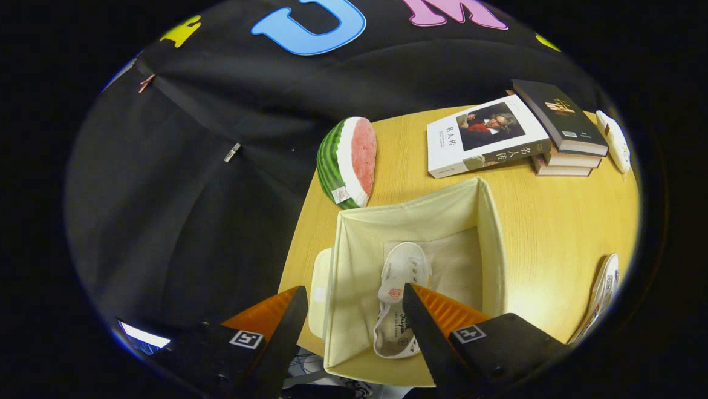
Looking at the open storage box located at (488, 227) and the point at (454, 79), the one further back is the point at (454, 79).
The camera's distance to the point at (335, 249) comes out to 0.24 m.
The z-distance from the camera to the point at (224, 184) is 0.75 m.
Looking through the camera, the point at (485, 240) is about 0.22 m away.
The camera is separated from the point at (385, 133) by 0.58 m.
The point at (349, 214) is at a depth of 0.26 m.
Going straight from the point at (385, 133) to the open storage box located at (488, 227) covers 0.48 m.
